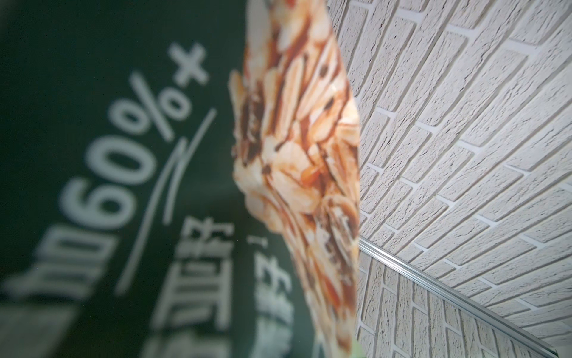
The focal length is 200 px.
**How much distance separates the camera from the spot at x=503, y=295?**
Close to 60.6 cm.

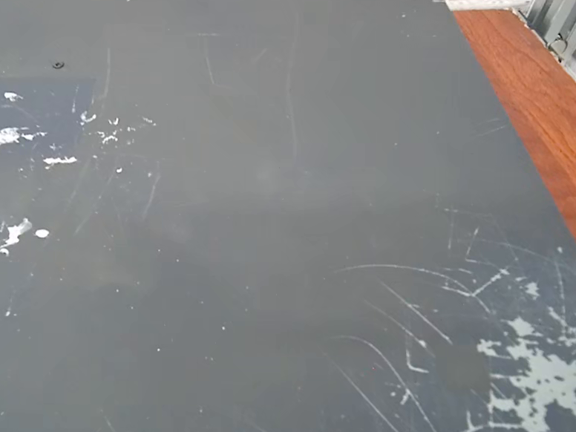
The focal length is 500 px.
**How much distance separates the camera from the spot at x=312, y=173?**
Close to 20.8 cm.

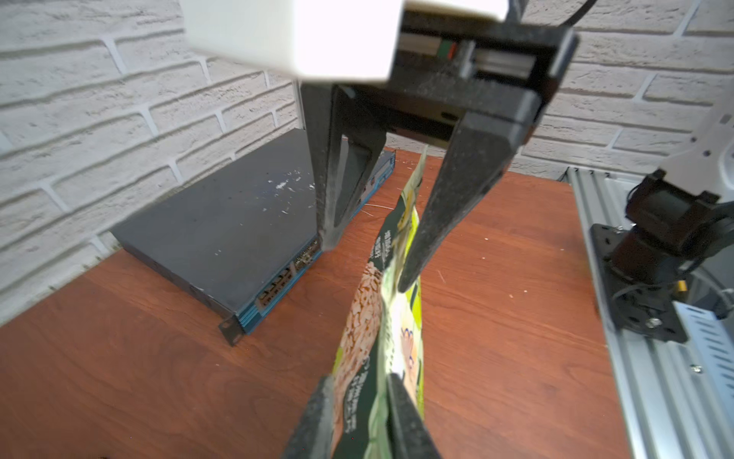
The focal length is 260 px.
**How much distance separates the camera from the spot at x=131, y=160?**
Close to 43.7 cm.

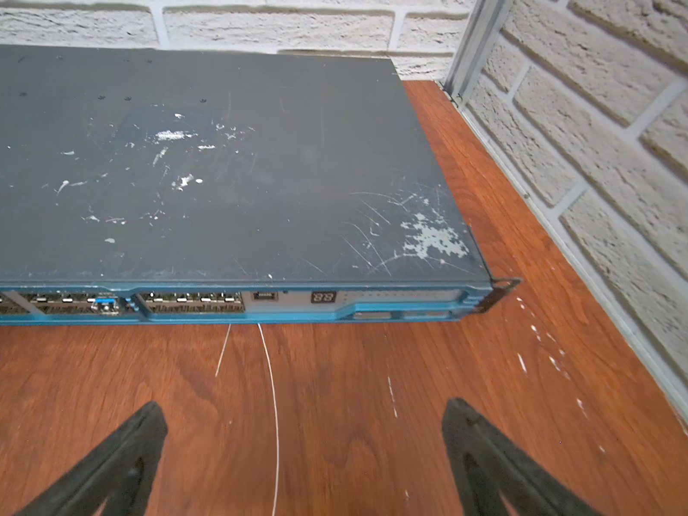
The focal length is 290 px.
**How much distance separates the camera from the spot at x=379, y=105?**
Close to 29.3 cm.

